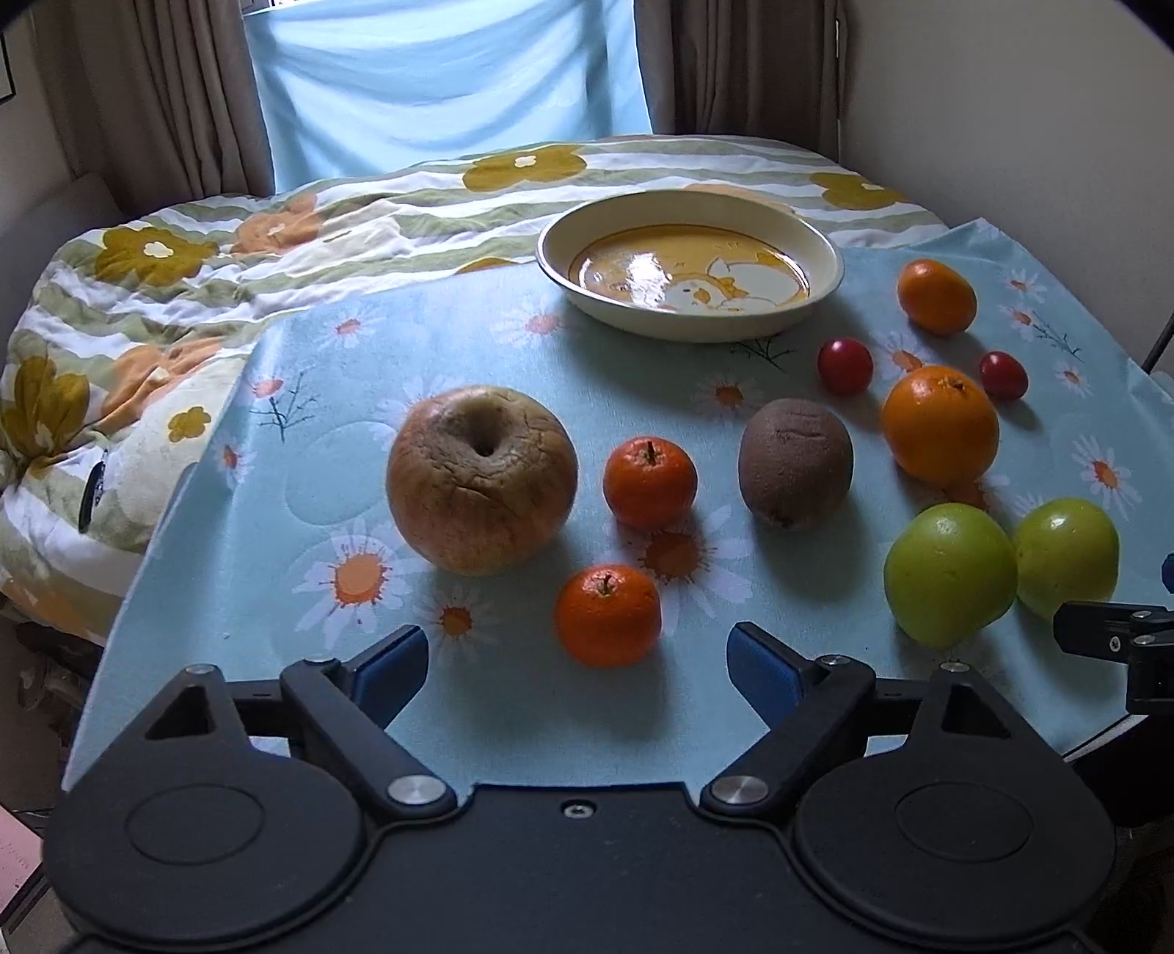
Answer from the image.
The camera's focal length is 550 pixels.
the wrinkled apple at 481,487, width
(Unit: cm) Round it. 7 centimetres
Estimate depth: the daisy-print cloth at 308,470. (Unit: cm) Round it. 27 centimetres
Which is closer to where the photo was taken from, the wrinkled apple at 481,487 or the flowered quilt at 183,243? the wrinkled apple
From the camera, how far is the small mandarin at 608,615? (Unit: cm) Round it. 17 centimetres
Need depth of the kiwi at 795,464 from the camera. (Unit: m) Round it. 0.20 metres
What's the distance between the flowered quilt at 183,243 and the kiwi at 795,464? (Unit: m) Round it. 1.37 metres
